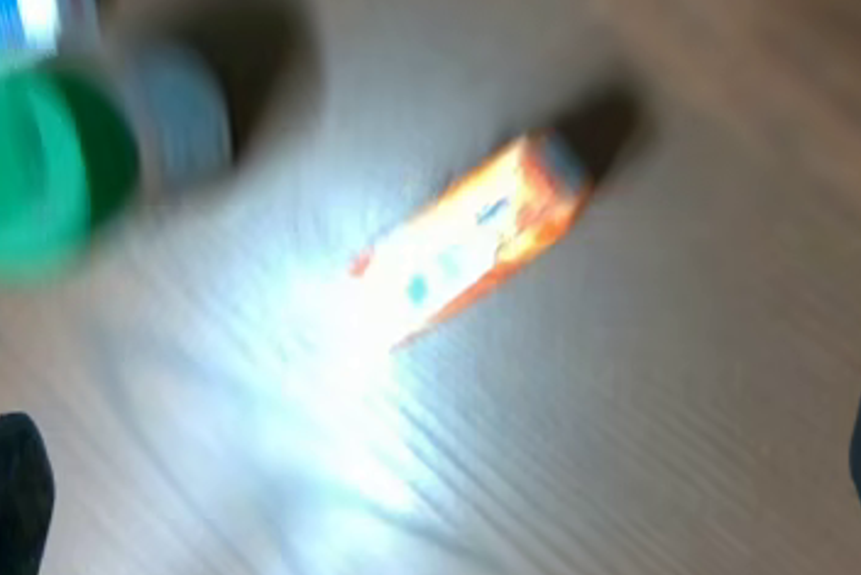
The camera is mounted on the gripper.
The distance from the fingertips to the small orange box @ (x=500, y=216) is 13.2 cm.
